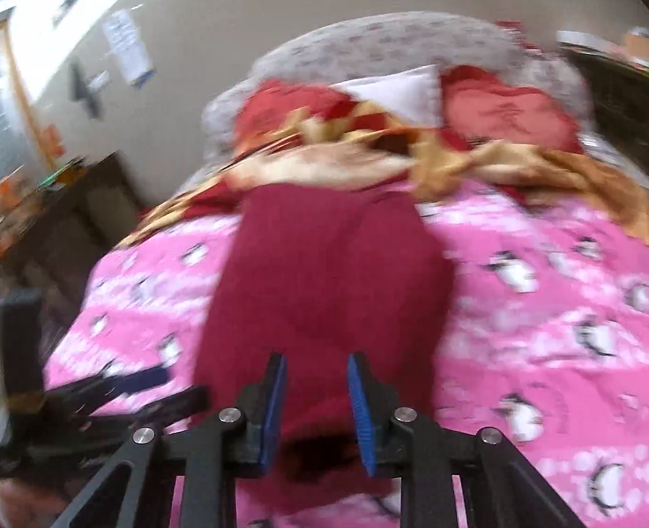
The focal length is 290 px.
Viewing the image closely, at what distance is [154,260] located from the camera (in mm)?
401

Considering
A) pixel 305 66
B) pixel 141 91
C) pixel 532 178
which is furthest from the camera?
pixel 141 91

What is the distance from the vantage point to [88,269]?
1.90 meters

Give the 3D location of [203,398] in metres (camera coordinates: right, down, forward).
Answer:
(-0.084, 0.092, 0.171)

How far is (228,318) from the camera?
0.650 ft

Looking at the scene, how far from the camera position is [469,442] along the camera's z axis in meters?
0.06

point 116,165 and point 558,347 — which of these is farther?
point 116,165

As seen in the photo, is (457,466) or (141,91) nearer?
(457,466)

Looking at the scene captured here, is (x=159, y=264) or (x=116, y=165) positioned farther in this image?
(x=116, y=165)

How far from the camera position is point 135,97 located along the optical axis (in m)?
1.14

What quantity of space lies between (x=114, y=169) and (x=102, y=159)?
20.9 cm

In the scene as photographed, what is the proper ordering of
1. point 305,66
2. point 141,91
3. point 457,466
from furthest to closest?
point 141,91 → point 305,66 → point 457,466

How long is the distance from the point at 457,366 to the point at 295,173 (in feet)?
0.92

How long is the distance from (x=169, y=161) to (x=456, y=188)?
1.60 meters

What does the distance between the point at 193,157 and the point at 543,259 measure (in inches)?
62.41

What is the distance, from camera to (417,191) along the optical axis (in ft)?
1.03

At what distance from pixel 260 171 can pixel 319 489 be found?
0.36 metres

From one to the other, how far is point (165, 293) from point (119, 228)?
204.3 cm

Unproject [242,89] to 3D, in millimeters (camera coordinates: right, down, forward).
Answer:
(-283, -622, 850)

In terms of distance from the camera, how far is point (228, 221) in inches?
15.84

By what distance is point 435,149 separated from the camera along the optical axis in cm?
32.8

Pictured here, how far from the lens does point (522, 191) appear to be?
35.5 cm

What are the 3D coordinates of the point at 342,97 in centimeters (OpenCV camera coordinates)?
(4.6, -40.8, 61.6)
